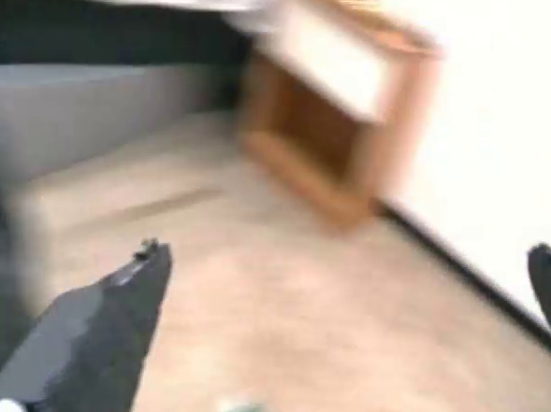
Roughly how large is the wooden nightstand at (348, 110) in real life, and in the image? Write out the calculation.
Real size ≈ 54.7 cm
Endpoints: (255, 55), (410, 147)
Size in the image = √((410 - 255)² + (147 - 55)²) = 180 px
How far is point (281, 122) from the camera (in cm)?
154.5
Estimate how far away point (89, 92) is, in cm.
100.3
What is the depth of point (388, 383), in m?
0.982
